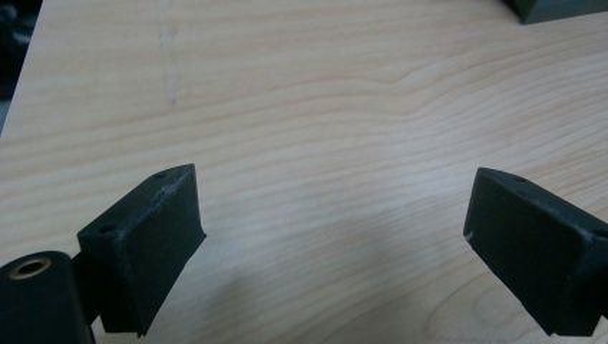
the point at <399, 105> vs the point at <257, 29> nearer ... The point at <399, 105>.
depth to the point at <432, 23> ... 21.1 cm.
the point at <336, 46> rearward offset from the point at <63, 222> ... 6.9 cm.
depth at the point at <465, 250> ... 12.2 cm.
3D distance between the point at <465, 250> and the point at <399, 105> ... 8.0 cm.
